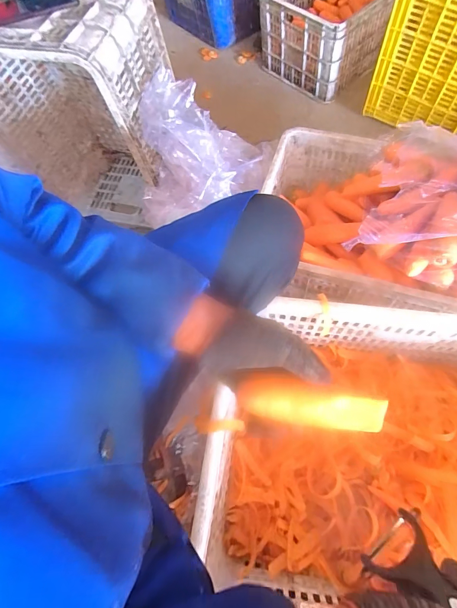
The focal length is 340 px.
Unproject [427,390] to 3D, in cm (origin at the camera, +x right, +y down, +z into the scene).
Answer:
(42.1, 17.5, 70.6)

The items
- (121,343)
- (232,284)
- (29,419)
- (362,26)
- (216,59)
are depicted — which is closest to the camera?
(29,419)

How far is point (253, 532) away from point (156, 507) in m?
0.363

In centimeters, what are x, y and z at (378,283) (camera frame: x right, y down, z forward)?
(27.0, -4.2, 58.4)

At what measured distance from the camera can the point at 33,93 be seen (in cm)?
82.9

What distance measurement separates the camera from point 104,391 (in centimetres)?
28.4

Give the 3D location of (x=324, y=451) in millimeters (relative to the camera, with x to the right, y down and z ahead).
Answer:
(177, 256, 635)

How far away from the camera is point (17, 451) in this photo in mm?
214

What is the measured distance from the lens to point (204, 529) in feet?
1.505

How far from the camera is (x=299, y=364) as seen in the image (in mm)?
322

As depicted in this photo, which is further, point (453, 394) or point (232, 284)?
point (453, 394)

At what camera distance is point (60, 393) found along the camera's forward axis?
0.784 ft

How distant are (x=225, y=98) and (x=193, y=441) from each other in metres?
1.224

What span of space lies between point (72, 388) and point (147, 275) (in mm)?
138

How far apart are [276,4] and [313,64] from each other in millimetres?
207

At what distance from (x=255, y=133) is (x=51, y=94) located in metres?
0.745

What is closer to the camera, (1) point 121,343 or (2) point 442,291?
(1) point 121,343

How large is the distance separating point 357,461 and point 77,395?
53.4cm

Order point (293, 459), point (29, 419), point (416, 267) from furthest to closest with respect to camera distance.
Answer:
point (293, 459), point (416, 267), point (29, 419)

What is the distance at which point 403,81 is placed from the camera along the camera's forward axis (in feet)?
2.900

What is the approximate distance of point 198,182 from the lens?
76.6 cm

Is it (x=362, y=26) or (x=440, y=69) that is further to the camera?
(x=362, y=26)

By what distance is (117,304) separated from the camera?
0.336 meters
